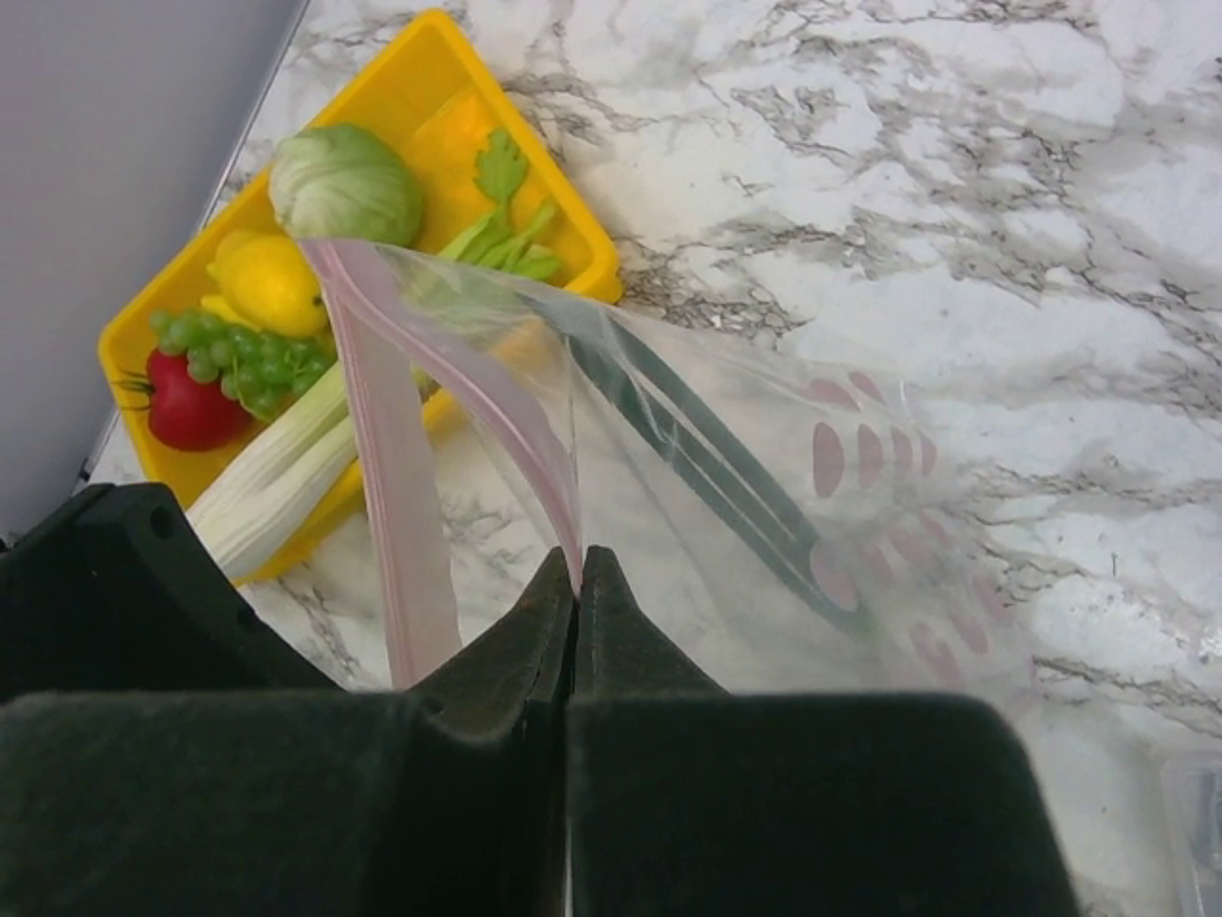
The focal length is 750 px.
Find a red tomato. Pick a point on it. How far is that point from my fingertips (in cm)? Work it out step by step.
Where the fingertips would meet: pixel (585, 562), depth: about 14.9 cm
Red tomato: pixel (193, 419), depth: about 53.3 cm
Ahead = object depth - fingertip depth = 53.3 - 14.9 = 38.4 cm
Right of the fingertips: about -29.6 cm
Down from the fingertips: about -5.1 cm
Total distance = sqrt(ahead^2 + right^2 + down^2) = sqrt(38.4^2 + (-29.6)^2 + (-5.1)^2) = 48.8 cm
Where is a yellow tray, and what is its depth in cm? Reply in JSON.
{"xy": [426, 94], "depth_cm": 54.3}
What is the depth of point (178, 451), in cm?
56.0
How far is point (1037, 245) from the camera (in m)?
0.41
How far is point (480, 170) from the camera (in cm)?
53.6
